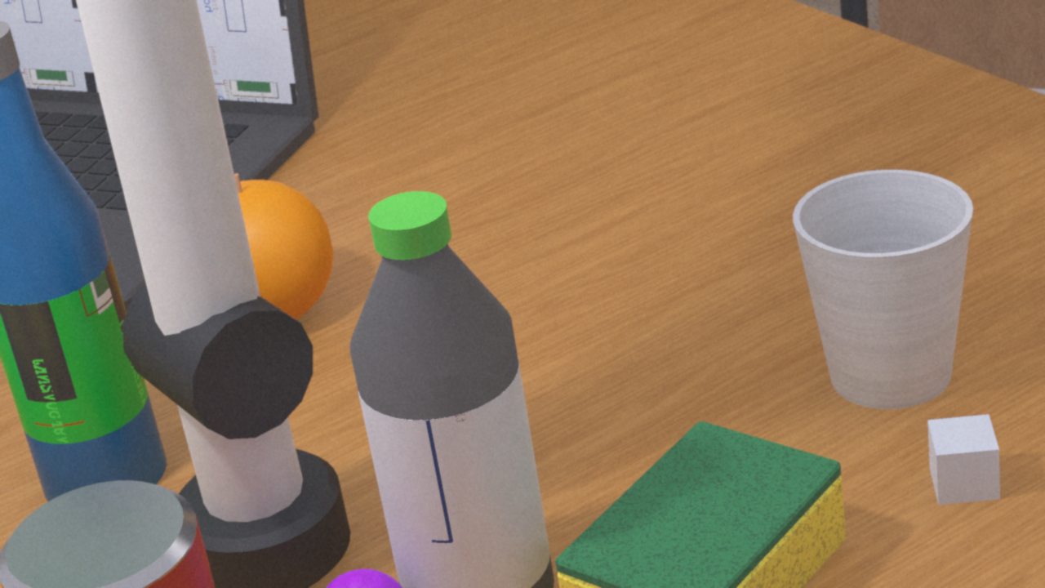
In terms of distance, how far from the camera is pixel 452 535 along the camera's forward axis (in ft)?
2.66

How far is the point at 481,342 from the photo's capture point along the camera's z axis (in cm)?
77.8

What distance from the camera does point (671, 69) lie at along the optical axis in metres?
1.28

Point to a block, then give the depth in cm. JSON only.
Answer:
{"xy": [964, 459], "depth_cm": 85.9}

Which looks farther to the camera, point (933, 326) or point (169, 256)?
point (933, 326)

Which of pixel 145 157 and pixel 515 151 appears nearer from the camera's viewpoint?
pixel 145 157

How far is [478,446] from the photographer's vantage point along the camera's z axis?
0.79 metres

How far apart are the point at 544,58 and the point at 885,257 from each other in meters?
0.49

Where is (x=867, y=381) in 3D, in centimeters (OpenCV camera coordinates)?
(15.8, 4.0, 93.0)

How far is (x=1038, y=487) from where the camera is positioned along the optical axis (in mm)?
872

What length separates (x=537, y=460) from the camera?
0.94 m

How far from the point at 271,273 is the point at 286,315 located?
20.7 centimetres

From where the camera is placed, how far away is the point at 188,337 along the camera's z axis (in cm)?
81.8

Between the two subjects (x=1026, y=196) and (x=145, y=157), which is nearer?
(x=145, y=157)

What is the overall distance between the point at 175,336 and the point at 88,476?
0.15m

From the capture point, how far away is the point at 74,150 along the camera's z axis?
1.27m

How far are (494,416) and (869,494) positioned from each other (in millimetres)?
191

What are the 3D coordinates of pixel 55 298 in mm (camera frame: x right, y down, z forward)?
(-205, 2, 896)
